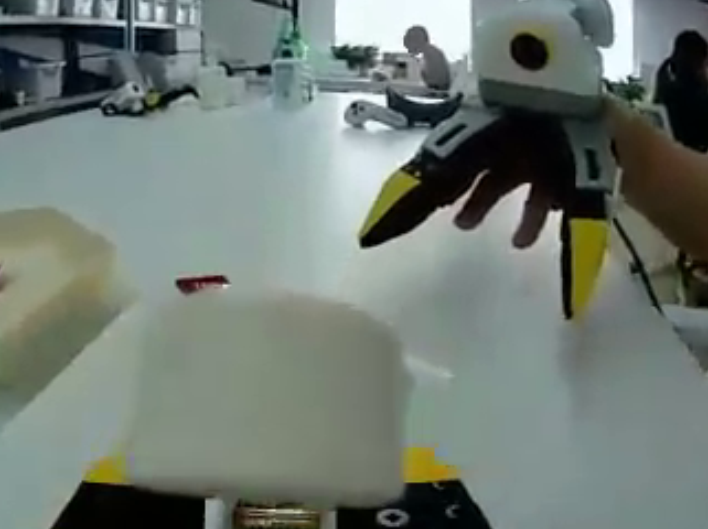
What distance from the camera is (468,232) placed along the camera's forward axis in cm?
38.9

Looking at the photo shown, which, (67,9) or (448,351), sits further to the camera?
(67,9)

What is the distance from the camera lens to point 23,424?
14.7 centimetres

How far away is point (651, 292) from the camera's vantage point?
11.44 inches

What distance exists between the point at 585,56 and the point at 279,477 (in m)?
0.267

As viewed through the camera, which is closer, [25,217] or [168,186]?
[25,217]

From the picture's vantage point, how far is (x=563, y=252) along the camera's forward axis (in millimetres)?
228

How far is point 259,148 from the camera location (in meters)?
0.679

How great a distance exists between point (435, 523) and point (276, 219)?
13.38 inches

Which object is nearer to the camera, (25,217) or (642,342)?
(642,342)

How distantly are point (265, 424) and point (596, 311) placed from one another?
10.48 inches

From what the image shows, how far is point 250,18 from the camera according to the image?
4715mm

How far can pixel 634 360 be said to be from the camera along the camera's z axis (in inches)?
8.86

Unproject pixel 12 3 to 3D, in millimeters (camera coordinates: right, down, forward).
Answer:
(-1990, -1583, 1907)

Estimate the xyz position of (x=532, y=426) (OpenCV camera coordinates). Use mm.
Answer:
(79, 69, 182)

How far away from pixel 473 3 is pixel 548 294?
570.4 cm

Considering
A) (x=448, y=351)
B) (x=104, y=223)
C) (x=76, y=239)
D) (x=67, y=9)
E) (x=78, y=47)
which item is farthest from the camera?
(x=78, y=47)

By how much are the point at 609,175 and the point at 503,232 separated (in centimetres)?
16.6

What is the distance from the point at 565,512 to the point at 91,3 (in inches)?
133.90

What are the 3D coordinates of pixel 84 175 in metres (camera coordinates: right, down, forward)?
(-0.334, -0.111, 0.507)

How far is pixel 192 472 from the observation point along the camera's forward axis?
6.8cm

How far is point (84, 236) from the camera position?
10.01 inches

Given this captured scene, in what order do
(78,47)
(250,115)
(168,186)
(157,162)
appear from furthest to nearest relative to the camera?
1. (78,47)
2. (250,115)
3. (157,162)
4. (168,186)
